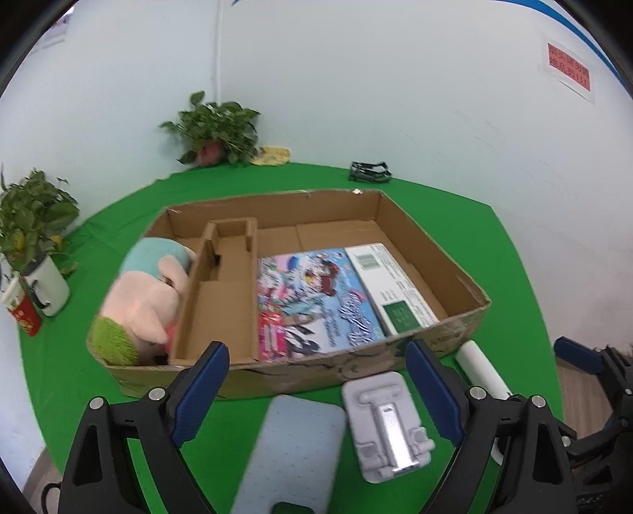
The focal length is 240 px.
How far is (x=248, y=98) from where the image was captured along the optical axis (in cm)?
89.4

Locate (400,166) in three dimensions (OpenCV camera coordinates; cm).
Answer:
(32.2, -41.8, 83.1)

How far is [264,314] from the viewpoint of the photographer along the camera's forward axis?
25.3cm

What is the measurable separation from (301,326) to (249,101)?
3.718ft

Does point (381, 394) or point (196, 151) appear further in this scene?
point (196, 151)

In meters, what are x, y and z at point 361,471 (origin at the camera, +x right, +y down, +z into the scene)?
(0.038, 0.168, 0.154)

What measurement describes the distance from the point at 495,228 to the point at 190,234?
31.21 inches

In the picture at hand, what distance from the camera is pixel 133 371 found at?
0.498 ft

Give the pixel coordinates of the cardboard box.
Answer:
(467, 312)

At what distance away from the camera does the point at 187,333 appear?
20.7 cm

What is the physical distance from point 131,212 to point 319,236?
63.9 cm

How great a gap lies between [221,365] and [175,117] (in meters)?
1.21

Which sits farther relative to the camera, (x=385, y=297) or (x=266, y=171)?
(x=266, y=171)

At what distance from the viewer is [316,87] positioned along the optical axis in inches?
30.10

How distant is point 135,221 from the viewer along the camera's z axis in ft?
1.77

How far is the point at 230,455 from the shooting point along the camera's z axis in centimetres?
16.3

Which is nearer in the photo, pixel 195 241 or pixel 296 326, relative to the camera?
pixel 296 326

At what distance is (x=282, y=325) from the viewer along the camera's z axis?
24.2 centimetres
